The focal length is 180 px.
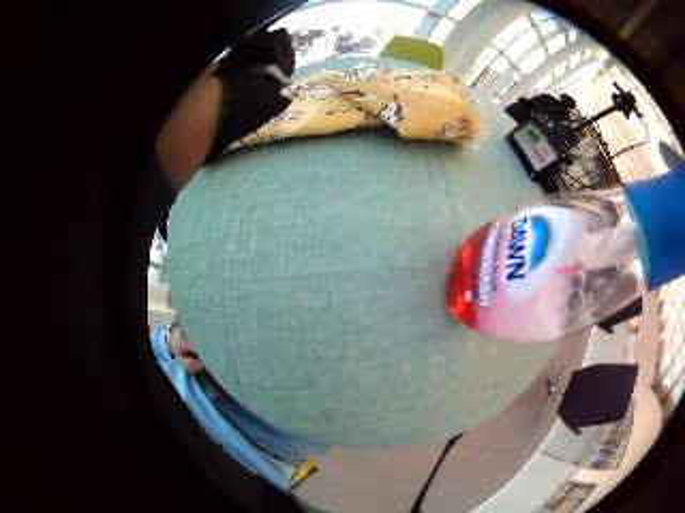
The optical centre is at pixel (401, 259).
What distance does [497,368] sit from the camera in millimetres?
158

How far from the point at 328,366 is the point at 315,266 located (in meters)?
0.086

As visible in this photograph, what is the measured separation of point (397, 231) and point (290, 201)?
0.365 feet

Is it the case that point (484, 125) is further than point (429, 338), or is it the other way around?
point (484, 125)

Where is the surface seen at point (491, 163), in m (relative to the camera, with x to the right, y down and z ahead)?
(0.153, -0.163, 0.246)

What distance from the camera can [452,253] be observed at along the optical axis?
0.175 metres

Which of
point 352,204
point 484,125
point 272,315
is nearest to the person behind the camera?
point 272,315

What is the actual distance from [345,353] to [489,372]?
0.156 m

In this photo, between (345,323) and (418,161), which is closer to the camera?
(345,323)

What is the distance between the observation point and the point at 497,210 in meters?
0.215

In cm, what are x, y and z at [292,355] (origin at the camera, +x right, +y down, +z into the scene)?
(-9.1, 8.1, 11.3)

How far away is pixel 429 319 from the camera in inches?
5.98

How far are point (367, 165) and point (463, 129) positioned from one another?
0.131 metres

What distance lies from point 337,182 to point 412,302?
13.9 centimetres

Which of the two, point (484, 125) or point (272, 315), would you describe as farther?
point (484, 125)

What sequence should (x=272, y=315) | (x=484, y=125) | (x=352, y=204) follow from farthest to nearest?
(x=484, y=125)
(x=352, y=204)
(x=272, y=315)

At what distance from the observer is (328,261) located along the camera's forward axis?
14.1 centimetres

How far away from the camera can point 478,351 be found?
0.157m

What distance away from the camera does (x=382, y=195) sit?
0.560ft

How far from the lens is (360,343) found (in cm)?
13.2

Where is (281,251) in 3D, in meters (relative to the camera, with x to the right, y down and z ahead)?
(-0.106, -0.007, 0.132)

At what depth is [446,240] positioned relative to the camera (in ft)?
0.581

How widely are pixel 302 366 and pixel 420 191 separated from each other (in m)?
0.207
